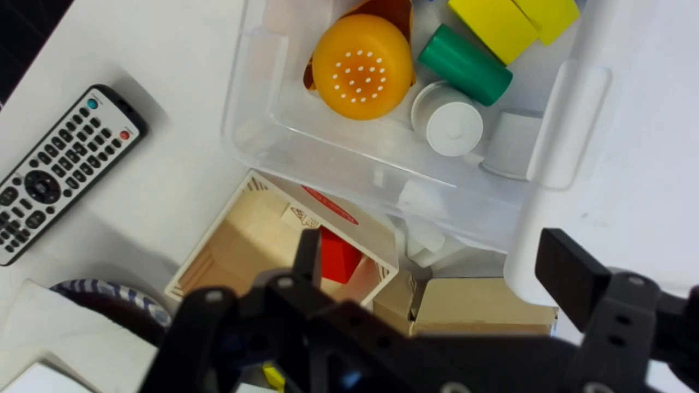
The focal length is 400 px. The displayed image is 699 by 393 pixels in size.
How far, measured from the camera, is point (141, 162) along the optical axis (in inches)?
13.70

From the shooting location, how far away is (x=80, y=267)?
391 mm

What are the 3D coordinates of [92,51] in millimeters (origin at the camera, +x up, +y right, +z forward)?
(115, -204, 314)

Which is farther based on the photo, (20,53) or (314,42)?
(20,53)

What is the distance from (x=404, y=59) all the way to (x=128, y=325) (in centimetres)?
34.6

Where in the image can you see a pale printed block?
(298, 216)

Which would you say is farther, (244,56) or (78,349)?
(78,349)

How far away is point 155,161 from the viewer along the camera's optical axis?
34.7 cm

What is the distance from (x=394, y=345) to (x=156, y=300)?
386 millimetres

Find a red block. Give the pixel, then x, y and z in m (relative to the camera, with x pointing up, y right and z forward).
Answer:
[340,255], at (-0.048, -0.010, 0.333)

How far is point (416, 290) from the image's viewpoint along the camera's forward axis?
352 millimetres

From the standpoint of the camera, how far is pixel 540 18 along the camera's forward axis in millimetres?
276

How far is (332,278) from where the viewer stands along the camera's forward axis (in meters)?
0.346

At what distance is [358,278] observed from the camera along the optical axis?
33.7 centimetres

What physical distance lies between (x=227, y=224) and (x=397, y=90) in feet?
0.638

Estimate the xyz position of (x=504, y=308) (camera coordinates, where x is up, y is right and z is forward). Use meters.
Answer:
(-0.089, 0.122, 0.323)

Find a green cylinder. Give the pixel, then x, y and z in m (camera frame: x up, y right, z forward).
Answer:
(464, 65), at (0.092, 0.078, 0.278)

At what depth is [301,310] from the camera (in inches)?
3.96

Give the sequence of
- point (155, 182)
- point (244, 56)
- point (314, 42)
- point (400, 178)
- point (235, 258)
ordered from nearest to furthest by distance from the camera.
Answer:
point (244, 56), point (314, 42), point (400, 178), point (155, 182), point (235, 258)

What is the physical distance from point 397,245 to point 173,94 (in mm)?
227
